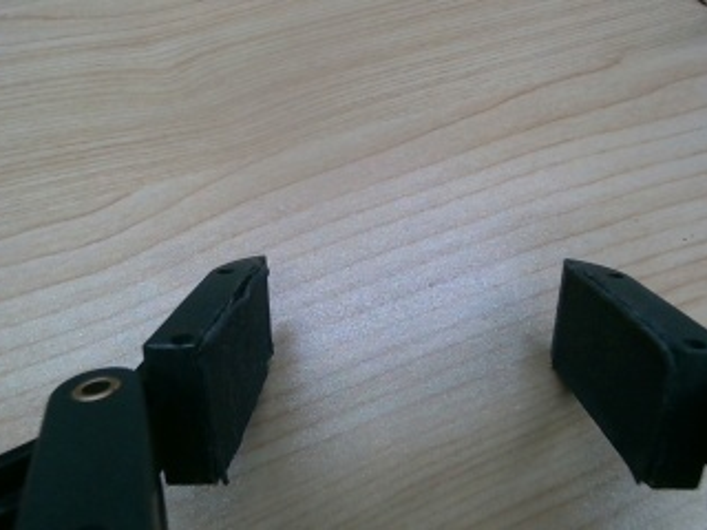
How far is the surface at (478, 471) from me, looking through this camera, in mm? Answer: 95 mm
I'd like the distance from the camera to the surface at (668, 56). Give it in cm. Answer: 15.6 cm
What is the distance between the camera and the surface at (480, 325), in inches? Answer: 4.3 in
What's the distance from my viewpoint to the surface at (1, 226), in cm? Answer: 12.6 cm
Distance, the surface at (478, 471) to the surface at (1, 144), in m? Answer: 0.155 m
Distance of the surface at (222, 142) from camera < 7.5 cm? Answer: no
